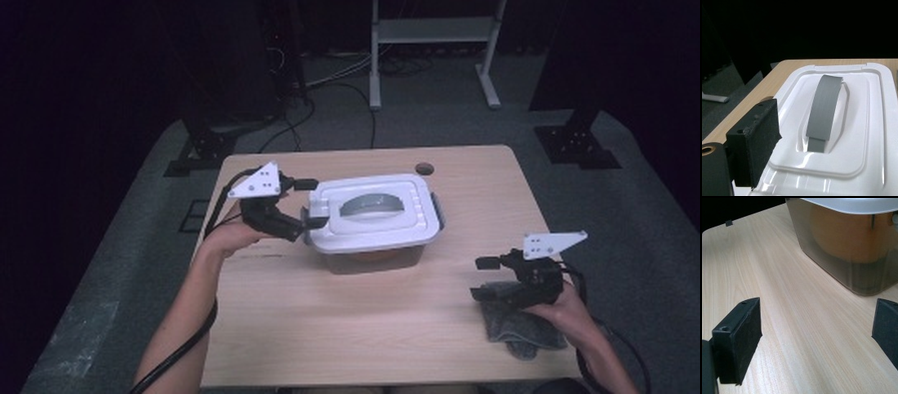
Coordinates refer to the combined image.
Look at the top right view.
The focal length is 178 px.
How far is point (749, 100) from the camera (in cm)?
50.8
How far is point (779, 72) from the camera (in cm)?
61.7
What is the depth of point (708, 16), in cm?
124.1
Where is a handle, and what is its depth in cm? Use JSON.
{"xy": [824, 101], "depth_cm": 18.4}
